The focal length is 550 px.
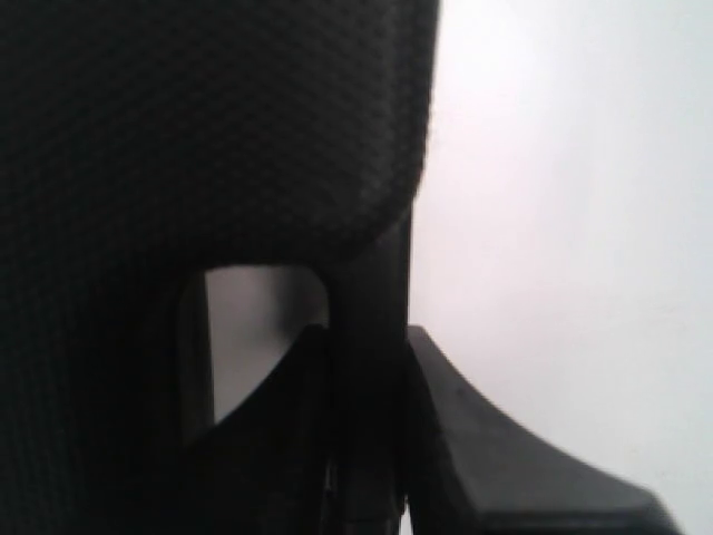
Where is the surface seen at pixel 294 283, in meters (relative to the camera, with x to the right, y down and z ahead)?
(-0.014, 0.009, 0.127)

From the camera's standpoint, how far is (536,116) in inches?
4.81

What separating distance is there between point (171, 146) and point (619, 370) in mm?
133

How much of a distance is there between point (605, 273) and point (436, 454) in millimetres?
89

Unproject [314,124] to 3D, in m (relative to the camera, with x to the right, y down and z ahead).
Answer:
(-0.005, -0.014, 0.066)

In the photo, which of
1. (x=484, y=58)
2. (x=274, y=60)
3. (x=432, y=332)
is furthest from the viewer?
(x=432, y=332)

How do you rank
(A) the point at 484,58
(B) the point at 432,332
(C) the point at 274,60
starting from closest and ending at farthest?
(C) the point at 274,60, (A) the point at 484,58, (B) the point at 432,332

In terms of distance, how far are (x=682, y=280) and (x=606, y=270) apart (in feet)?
0.071

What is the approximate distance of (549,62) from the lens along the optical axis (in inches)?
4.67

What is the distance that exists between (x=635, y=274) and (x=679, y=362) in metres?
0.032

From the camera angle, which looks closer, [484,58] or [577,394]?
[484,58]

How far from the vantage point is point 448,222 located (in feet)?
0.419

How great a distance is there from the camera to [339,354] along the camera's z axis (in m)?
0.092

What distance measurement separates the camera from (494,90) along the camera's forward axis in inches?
4.68

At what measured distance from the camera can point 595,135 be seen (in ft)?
0.412

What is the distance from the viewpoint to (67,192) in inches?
2.54

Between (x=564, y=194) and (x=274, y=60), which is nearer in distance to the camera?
(x=274, y=60)

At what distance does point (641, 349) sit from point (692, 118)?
6.0 cm

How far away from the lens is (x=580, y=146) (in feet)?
0.413

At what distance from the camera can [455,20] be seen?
0.371 feet

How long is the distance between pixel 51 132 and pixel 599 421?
0.492 feet

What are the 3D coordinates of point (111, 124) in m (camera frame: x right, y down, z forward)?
(-0.028, -0.014, 0.063)
